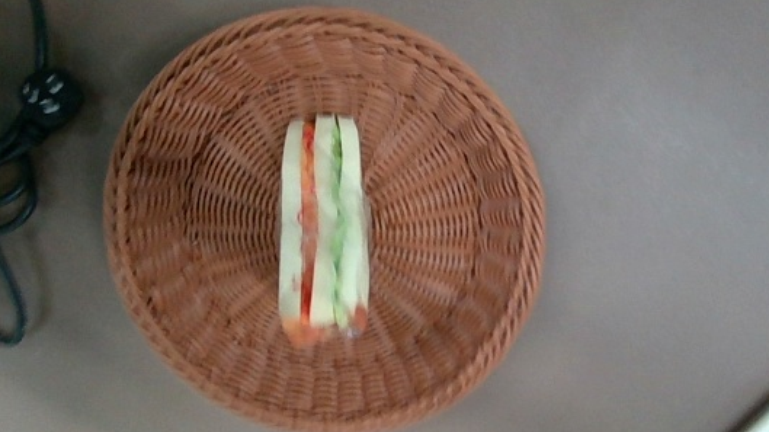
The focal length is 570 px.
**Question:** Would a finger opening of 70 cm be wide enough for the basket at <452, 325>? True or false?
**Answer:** True

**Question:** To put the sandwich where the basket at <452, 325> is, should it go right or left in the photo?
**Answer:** Right

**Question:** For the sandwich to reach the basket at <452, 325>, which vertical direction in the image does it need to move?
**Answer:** Down

